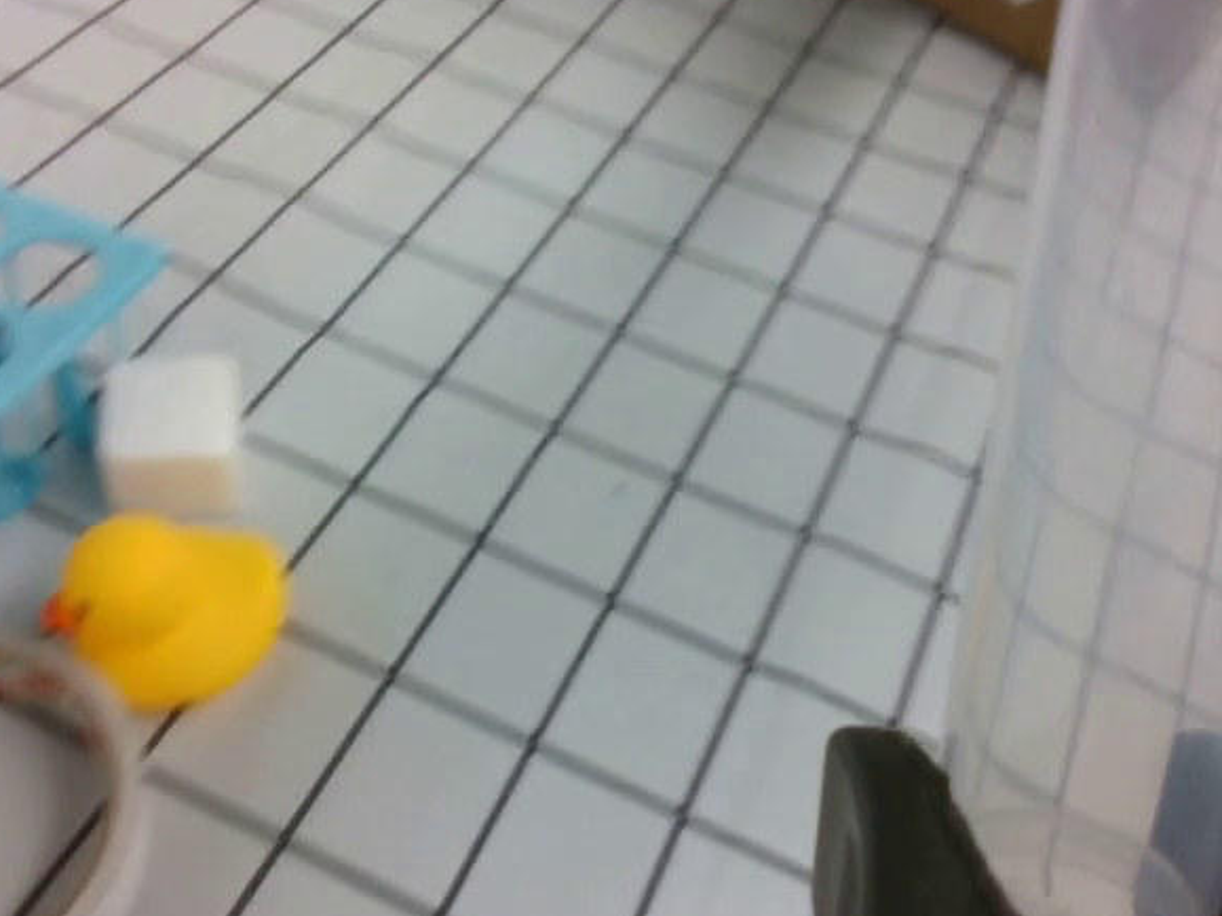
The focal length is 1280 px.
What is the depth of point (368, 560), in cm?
34.3
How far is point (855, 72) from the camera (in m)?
0.539
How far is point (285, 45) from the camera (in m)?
0.502
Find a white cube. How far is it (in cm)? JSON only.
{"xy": [169, 437], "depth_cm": 32.4}
